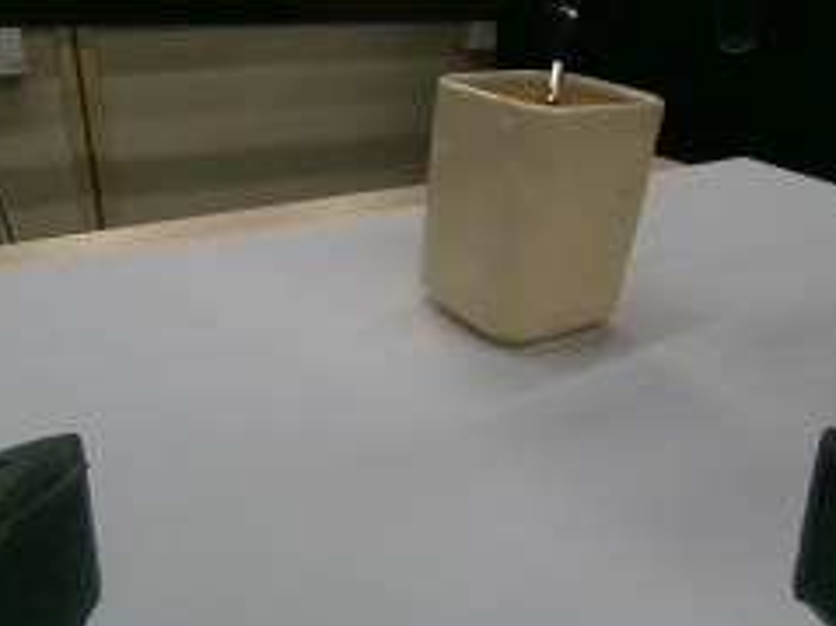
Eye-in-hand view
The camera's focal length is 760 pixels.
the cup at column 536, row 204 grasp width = 9.7cm
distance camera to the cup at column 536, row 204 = 31.6cm
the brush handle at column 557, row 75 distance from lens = 36.7cm
